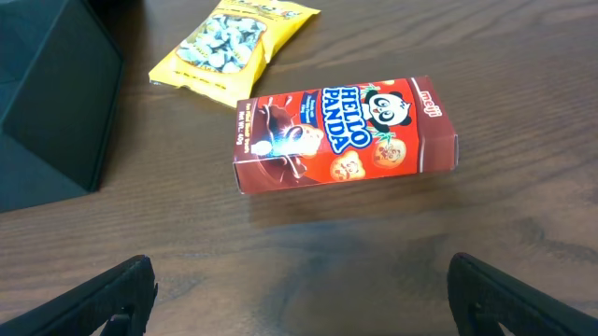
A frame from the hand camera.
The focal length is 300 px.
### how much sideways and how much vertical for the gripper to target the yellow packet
left: 7.6 cm and up: 4.1 cm

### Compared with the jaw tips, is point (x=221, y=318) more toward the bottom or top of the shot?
bottom

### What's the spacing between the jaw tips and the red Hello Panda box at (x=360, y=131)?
about 12.0 cm

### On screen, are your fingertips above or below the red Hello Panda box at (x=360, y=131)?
below

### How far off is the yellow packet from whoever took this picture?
about 27.9 cm

